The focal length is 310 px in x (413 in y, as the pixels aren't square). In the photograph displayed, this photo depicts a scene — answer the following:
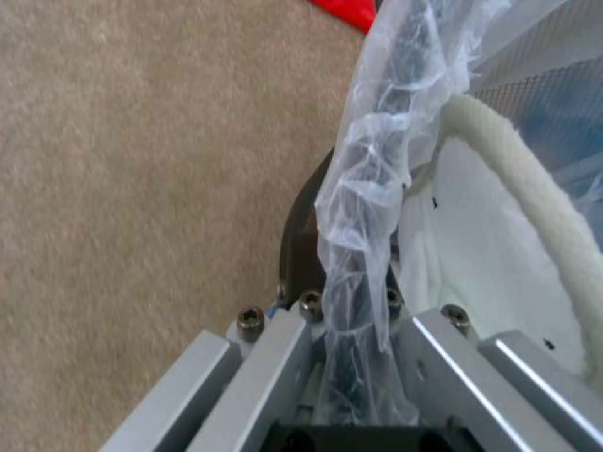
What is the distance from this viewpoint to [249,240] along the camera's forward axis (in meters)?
0.384

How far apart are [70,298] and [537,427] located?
0.401 meters

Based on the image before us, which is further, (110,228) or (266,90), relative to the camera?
(266,90)

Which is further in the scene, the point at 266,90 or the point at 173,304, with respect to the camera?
the point at 266,90

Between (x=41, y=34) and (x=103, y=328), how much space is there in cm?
27.1

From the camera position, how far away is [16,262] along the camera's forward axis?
31.5cm

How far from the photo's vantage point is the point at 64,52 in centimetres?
36.0

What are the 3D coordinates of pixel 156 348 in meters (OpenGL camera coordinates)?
(-0.162, -0.101, -0.342)

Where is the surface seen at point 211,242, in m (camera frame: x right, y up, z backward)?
(-0.109, -0.013, -0.373)

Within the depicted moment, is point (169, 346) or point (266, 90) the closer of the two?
point (169, 346)

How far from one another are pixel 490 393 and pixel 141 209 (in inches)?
14.60

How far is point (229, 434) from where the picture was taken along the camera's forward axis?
0.061 meters

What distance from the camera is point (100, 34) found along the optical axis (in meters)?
0.374

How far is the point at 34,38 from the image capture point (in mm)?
354

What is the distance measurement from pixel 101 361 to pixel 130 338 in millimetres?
32

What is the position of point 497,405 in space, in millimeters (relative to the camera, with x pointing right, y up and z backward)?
(42, -28, -64)

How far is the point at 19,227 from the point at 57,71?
142mm

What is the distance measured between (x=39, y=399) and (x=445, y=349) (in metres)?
0.399

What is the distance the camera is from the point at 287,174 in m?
0.408

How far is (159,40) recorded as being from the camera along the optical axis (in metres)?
0.391

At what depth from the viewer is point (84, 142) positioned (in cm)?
34.9
